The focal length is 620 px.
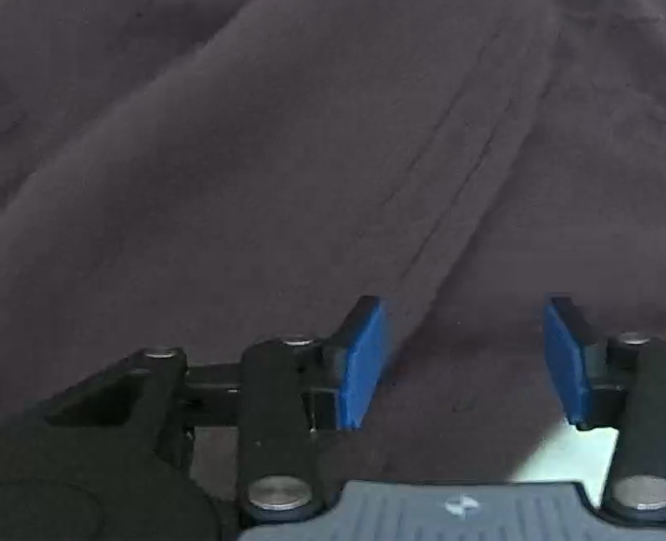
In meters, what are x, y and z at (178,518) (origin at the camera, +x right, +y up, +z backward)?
(-0.018, -0.027, -0.062)

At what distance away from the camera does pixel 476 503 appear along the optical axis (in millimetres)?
63

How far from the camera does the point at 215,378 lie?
105mm

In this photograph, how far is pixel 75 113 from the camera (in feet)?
0.772

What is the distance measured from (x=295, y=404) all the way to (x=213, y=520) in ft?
0.096

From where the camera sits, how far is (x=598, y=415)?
0.099 m

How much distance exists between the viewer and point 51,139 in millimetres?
232

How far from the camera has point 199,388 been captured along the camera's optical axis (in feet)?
0.337

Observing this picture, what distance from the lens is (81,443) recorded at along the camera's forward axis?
0.074 m

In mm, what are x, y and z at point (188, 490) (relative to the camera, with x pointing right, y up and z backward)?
(-17, -25, -67)

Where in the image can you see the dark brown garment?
(251, 86)

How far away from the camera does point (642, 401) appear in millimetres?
80
